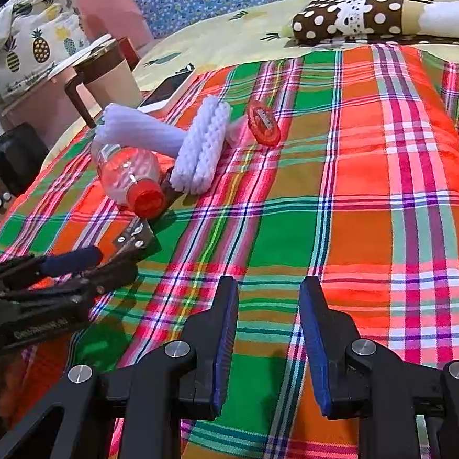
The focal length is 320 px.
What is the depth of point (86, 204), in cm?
33.8
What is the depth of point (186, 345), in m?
0.08
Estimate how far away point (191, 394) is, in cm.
6.6
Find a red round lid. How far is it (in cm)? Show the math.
Position in the image: (145, 199)
Opposite edges: (132, 184), (160, 212)
Size in pixels = sqrt((160 - 132)^2 + (212 - 184)^2) = 40 px
Real size: about 3.2 cm
Depth = focal length * real size / size in pixels = 320 * 3.2 / 40 = 25.6 cm
